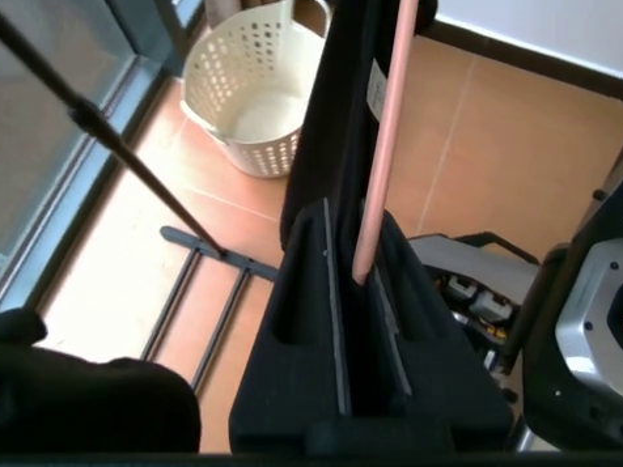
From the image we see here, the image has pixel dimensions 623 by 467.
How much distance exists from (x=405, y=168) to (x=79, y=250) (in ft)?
3.525

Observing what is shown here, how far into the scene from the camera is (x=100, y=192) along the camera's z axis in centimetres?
136.9

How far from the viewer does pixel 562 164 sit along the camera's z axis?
138.3 cm

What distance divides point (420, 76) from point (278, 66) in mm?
517

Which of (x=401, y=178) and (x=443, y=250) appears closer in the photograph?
(x=443, y=250)

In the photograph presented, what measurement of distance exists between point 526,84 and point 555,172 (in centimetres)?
33.8

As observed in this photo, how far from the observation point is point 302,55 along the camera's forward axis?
4.186 ft

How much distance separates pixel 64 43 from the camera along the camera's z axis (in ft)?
3.653

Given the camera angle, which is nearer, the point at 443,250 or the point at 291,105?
the point at 443,250

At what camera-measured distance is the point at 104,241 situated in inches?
52.66

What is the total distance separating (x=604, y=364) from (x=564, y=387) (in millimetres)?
38

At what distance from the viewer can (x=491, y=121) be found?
1.434 meters

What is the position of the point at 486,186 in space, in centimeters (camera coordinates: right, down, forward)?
(56.6, -15.3, 136.8)

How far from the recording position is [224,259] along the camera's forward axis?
4.274 ft

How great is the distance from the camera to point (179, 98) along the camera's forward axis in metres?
1.475

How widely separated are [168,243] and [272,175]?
39.2 cm

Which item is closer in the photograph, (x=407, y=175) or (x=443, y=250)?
(x=443, y=250)

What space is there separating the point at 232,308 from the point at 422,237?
0.598 metres

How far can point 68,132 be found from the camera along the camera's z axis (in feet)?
4.055

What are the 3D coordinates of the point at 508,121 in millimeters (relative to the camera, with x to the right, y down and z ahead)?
(670, -383, 1432)

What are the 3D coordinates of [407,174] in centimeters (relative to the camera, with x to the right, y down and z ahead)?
(31.5, -19.3, 138.6)
